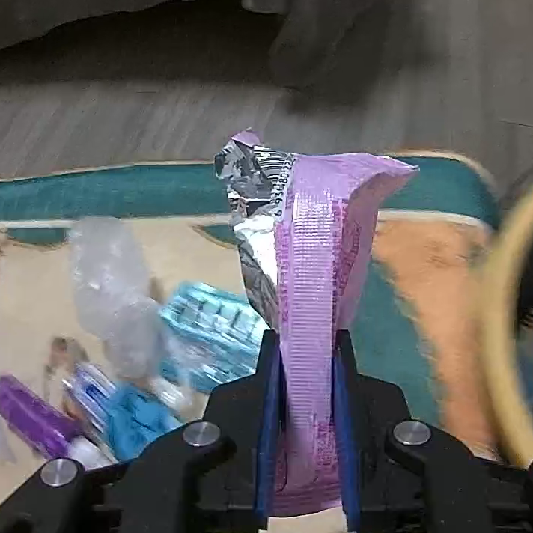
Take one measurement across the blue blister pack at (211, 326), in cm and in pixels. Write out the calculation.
Physical span ≈ 6.8 cm
Opposite edges: (193, 389), (222, 289)
Span in the image = √((222 − 193)² + (389 − 289)²) = 104 px
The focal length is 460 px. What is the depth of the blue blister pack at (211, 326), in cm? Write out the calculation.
Distance from the camera = focal length × physical span / span in the image = 460 × 6.8 / 104 = 30.1 cm
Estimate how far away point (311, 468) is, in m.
0.10
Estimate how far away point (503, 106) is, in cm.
65.7
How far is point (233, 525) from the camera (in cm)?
6.3
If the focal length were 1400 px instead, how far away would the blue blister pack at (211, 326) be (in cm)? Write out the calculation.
Distance from the camera = focal length × physical span / span in the image = 1400 × 6.8 / 104 = 91.5 cm
